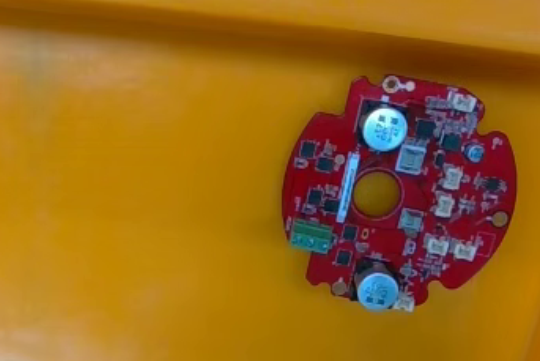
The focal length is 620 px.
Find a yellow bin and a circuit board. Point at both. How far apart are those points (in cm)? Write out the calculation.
Yellow bin: pixel (90, 73), depth ~ 23.2 cm
Circuit board: pixel (455, 199), depth ~ 24.3 cm
Difference in the image plane ~ 14.9 cm
Depth difference = 24.3 - 23.2 = 1.1 cm
Total distance = sqrt(difference in the image plane**2 + depth difference**2) = sqrt(14.9**2 + 1.1**2) = 14.9 cm
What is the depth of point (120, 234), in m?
0.255
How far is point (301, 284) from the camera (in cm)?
26.7
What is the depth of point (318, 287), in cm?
26.8
